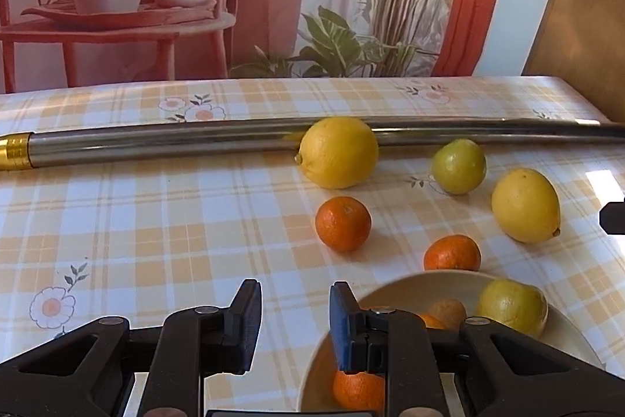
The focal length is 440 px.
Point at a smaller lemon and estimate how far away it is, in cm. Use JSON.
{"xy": [337, 154], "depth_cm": 31.5}
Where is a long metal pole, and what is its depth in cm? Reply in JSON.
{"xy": [11, 152], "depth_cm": 30.2}
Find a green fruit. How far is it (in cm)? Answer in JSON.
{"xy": [460, 165], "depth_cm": 33.5}
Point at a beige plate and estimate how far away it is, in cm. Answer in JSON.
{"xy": [415, 293], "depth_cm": 25.0}
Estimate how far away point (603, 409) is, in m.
0.052
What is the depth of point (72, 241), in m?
0.273
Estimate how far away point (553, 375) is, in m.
0.065
